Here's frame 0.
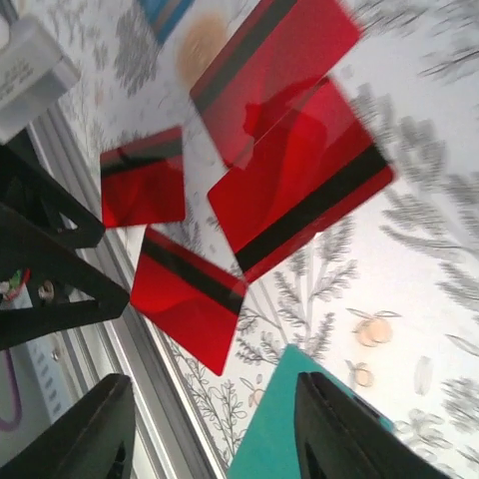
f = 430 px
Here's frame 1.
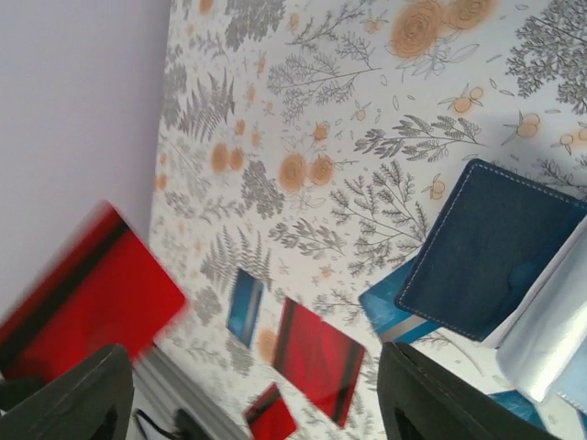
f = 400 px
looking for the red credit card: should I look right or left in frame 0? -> right
